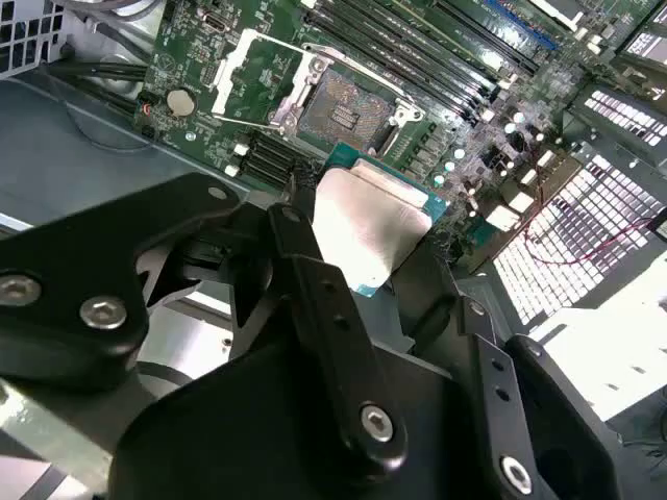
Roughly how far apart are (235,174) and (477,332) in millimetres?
264

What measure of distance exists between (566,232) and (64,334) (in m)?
0.306

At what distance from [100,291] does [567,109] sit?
34.4 cm

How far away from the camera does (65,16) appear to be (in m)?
0.288

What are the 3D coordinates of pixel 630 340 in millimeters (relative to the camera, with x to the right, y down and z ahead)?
(344, 106, 471)

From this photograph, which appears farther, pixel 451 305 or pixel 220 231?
pixel 451 305

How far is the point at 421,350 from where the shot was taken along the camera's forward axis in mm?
121

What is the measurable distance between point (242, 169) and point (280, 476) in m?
0.301

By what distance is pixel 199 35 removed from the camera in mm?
287

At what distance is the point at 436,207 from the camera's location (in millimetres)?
145

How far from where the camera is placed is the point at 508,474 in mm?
64

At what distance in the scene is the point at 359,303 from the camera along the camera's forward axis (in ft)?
1.038

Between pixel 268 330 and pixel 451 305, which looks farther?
pixel 451 305

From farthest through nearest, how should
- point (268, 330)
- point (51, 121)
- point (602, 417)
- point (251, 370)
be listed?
point (602, 417), point (51, 121), point (268, 330), point (251, 370)

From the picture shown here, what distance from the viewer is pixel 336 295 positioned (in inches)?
3.31

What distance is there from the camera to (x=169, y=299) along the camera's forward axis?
10.1 centimetres

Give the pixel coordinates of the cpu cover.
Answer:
(261, 77)

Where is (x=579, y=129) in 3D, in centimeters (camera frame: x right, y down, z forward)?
(18.6, -8.9, 30.7)
